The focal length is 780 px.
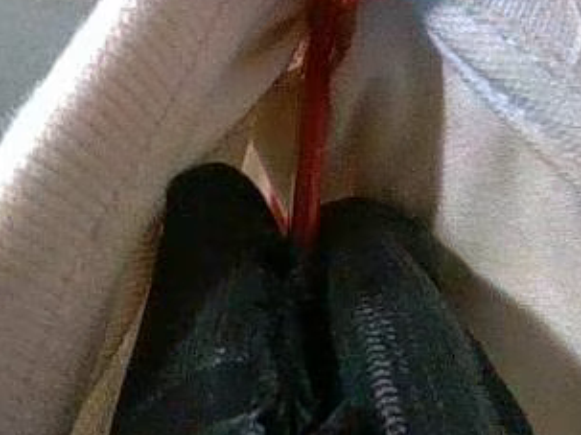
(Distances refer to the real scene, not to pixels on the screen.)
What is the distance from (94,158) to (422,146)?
45 mm

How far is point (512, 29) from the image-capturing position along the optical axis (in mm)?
89

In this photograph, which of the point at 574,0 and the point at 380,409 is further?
the point at 574,0

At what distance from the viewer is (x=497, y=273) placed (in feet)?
0.325

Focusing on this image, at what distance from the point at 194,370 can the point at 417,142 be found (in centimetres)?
4.5

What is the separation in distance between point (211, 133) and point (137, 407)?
30mm

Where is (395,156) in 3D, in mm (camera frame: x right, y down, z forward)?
(13, -8, 96)

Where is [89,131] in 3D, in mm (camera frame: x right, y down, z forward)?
(-18, -7, 65)

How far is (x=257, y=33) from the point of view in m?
0.078

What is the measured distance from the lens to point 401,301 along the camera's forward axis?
7.2cm

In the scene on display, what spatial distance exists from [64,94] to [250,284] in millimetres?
24

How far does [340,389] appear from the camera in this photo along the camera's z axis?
6.8 centimetres

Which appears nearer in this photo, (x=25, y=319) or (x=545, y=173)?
(x=25, y=319)

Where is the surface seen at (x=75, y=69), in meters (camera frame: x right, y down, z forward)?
(-0.019, -0.013, 0.065)

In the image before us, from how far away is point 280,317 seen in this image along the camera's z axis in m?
0.070

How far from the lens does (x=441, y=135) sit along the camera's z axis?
0.097 metres

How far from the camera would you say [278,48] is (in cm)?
8.4

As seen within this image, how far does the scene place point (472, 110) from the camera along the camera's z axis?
9.6 centimetres

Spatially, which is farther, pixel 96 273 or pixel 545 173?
pixel 545 173

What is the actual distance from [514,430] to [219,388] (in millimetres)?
24
